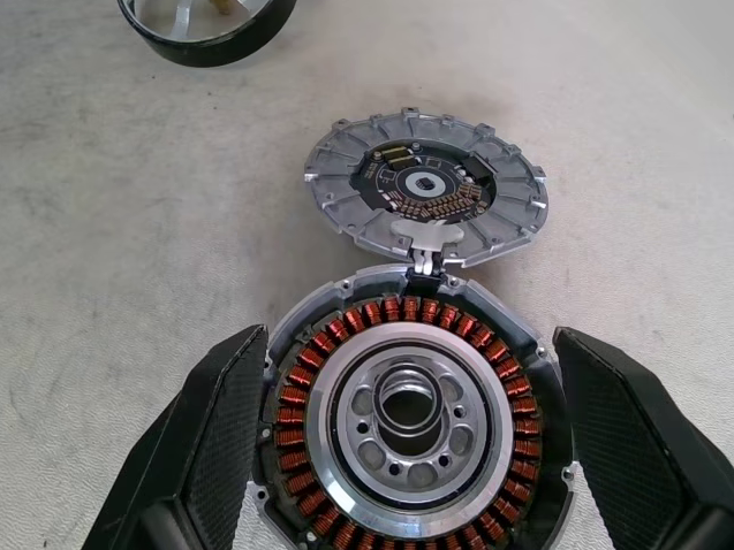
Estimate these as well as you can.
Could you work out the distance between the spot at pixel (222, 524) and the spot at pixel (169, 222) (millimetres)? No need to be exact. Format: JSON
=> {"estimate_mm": 128}
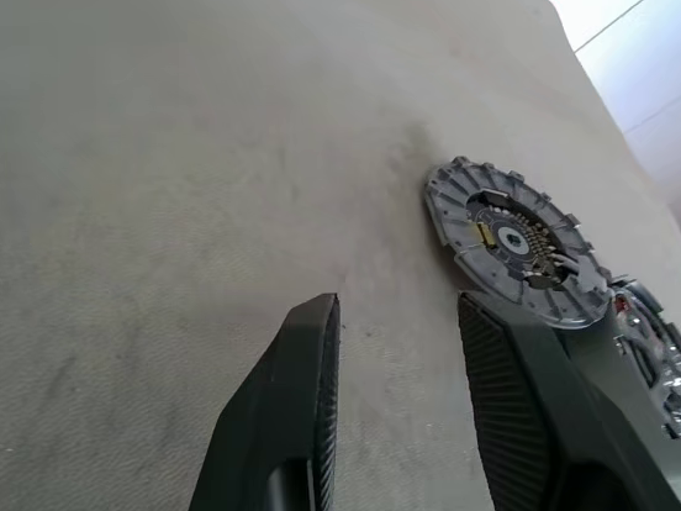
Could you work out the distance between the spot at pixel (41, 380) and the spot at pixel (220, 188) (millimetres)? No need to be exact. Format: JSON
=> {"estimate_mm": 66}
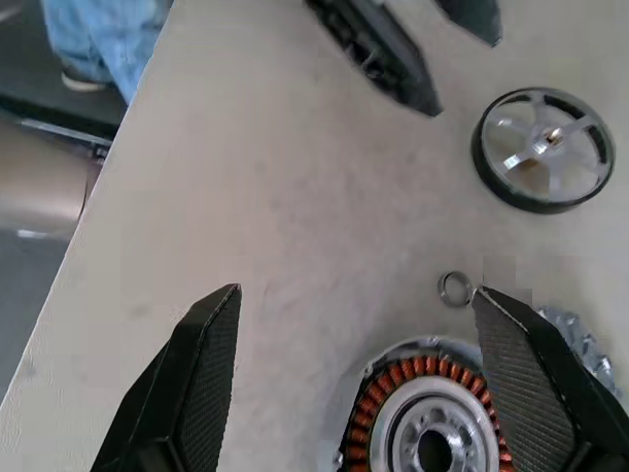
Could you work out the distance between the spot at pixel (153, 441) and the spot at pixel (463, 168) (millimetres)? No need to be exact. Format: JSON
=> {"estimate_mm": 230}
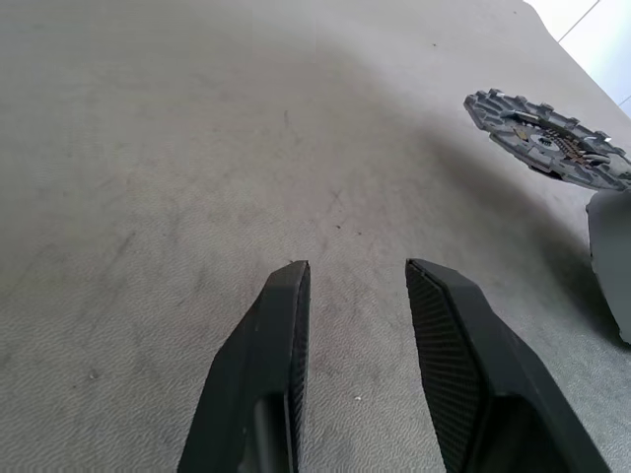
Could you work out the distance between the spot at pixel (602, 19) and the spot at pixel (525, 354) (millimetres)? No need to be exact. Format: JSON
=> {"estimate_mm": 1211}
